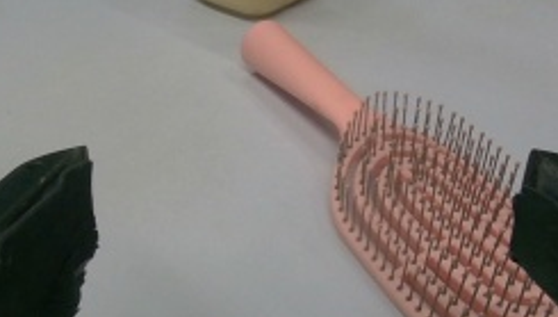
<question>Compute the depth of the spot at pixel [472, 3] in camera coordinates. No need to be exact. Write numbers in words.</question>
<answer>Three hundred seventy-one millimetres.</answer>
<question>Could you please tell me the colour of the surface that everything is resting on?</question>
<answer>Light grey</answer>
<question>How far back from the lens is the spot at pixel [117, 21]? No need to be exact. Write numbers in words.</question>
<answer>Three hundred fifty-four millimetres.</answer>
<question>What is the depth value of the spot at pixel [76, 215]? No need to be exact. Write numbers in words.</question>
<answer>Eighty millimetres.</answer>
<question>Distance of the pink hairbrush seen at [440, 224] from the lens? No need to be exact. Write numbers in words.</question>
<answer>One hundred ninety-one millimetres.</answer>
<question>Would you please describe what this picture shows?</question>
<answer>A pink hairbrush with many thin bristles lies on a plain, pale surface between two dark gripper fingers, with part of a yellowish object at the top edge.</answer>
